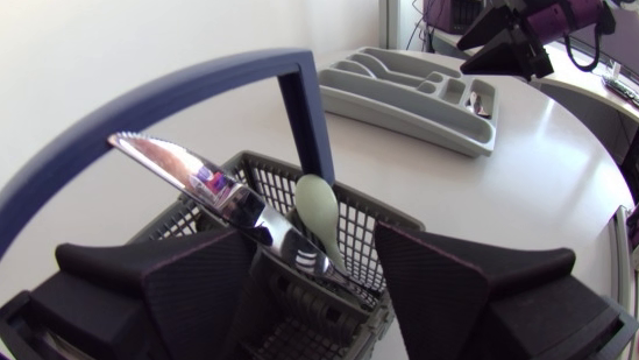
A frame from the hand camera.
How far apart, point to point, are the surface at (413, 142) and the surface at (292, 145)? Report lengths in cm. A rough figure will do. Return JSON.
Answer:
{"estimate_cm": 19}
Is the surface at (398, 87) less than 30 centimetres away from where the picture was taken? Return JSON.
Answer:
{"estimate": false}
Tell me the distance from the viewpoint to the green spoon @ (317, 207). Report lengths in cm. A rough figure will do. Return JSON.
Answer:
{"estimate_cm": 14}
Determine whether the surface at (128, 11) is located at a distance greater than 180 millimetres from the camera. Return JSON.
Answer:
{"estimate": true}
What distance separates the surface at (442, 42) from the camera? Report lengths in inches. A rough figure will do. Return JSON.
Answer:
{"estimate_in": 39}
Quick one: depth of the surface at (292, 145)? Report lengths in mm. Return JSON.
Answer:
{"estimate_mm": 411}
